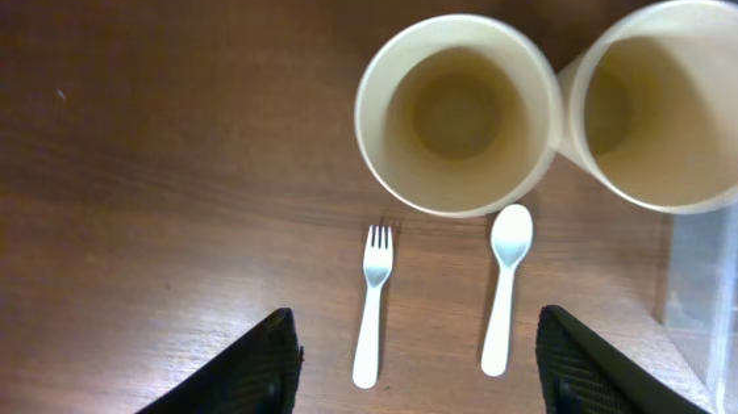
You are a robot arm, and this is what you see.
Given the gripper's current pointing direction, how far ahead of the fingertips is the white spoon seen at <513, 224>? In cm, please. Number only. 23.4
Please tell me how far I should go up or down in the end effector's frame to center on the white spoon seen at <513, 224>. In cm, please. down: 12.0
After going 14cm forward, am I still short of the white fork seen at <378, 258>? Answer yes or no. Yes.
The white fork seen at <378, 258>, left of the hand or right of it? left
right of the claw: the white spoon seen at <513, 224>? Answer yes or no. Yes.
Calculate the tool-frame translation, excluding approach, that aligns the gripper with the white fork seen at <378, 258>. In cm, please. left: 3.9, then down: 15.8
